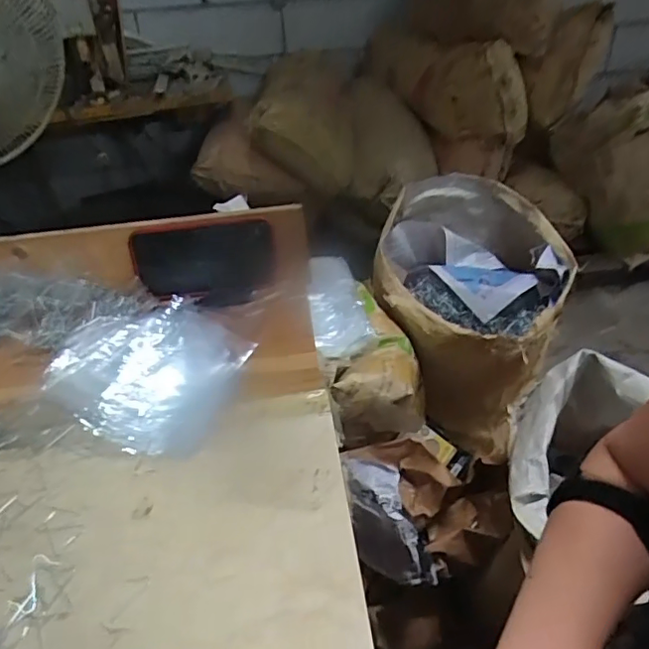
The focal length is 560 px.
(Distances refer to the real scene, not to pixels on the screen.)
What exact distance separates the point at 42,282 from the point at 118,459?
0.865 feet

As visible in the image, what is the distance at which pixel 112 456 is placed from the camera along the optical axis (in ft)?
1.440

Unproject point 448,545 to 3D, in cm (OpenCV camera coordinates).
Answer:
(15.7, 28.0, 70.6)

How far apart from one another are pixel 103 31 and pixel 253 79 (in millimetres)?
444

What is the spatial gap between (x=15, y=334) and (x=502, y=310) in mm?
638

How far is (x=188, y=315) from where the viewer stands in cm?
55.1

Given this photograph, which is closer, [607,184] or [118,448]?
[118,448]

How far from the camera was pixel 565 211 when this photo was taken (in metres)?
1.770

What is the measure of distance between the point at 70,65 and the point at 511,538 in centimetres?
174.7

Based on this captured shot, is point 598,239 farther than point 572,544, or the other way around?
point 598,239

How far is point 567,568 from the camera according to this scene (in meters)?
0.332

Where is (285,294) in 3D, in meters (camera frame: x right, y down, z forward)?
(-0.043, -0.033, 0.612)

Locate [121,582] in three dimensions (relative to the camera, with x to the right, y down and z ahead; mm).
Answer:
(-129, 164, 354)

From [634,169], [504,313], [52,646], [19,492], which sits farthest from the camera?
[634,169]

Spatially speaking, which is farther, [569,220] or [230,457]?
[569,220]

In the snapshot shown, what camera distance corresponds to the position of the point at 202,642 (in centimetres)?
32.1

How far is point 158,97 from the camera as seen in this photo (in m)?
1.612

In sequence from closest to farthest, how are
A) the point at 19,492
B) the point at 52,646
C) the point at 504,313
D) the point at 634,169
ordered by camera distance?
the point at 52,646
the point at 19,492
the point at 504,313
the point at 634,169

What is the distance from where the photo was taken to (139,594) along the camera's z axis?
1.136 ft

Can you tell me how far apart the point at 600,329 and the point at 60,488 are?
166.7 centimetres

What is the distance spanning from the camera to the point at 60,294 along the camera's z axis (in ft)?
1.957

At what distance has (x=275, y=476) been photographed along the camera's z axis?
0.426 meters

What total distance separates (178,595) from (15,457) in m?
0.200
